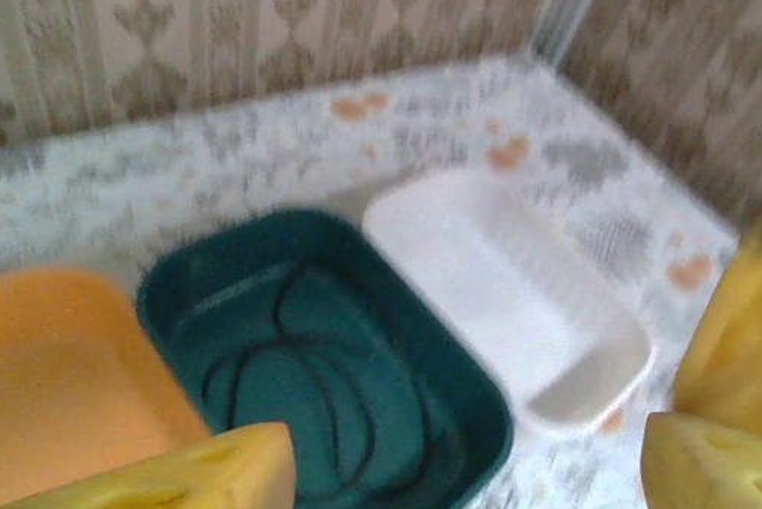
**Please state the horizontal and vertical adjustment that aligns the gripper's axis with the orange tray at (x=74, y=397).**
Left: 244 mm, then down: 182 mm.

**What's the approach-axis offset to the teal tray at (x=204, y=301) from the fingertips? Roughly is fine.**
Approx. 294 mm.

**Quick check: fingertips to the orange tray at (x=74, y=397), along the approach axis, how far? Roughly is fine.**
Approx. 215 mm.

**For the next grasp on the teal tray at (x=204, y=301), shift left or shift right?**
Left.

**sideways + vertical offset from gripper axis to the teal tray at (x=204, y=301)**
Left: 188 mm, then down: 160 mm.

